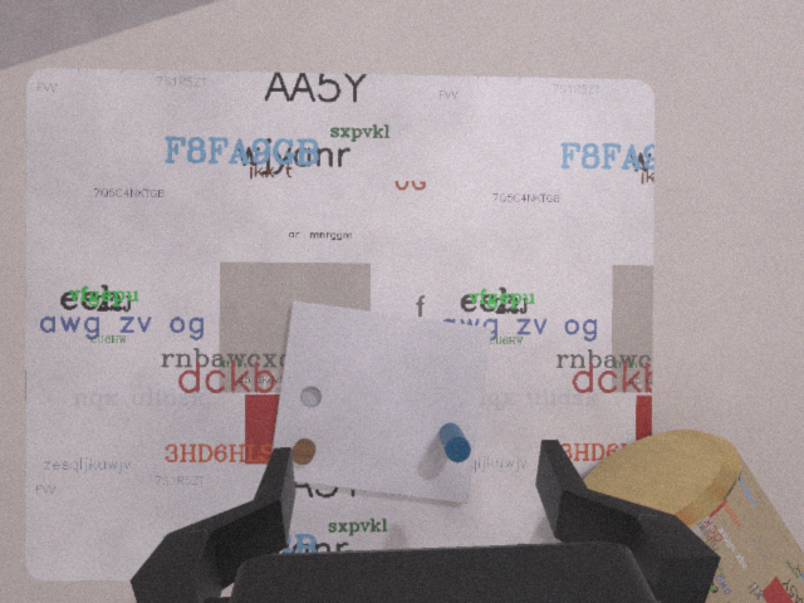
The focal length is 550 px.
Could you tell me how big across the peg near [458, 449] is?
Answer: Roughly 11 mm
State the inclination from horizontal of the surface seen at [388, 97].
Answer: Roughly 0°
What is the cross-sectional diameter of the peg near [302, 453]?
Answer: Roughly 10 mm
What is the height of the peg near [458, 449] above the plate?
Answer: Roughly 27 mm
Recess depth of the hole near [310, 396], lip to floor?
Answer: Roughly 7 mm
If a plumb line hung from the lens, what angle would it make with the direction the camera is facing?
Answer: Roughly 2°
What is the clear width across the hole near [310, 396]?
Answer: Roughly 10 mm
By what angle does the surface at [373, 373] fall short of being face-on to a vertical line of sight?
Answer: Roughly 0°
